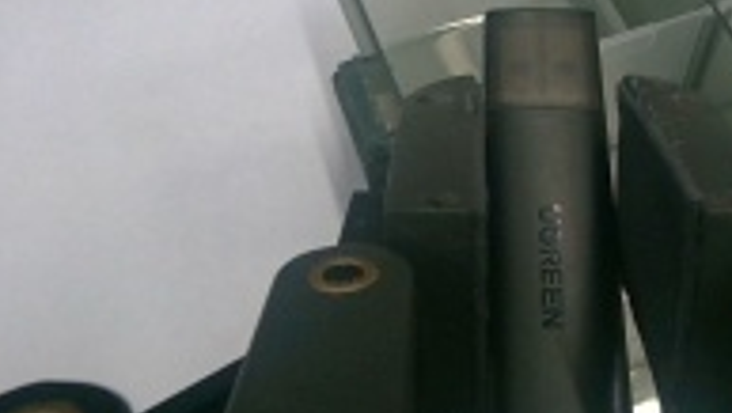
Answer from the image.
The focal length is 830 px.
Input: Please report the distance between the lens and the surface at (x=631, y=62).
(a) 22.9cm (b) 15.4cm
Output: b
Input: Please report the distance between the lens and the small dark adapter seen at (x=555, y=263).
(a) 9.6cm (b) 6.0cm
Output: a
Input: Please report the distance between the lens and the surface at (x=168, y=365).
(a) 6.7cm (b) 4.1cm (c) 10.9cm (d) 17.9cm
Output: d
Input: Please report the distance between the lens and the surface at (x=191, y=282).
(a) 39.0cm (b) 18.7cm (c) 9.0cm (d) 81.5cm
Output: b
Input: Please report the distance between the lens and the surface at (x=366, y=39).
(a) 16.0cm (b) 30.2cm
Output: a
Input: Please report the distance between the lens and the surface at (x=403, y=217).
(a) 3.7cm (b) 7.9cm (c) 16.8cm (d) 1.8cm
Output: b
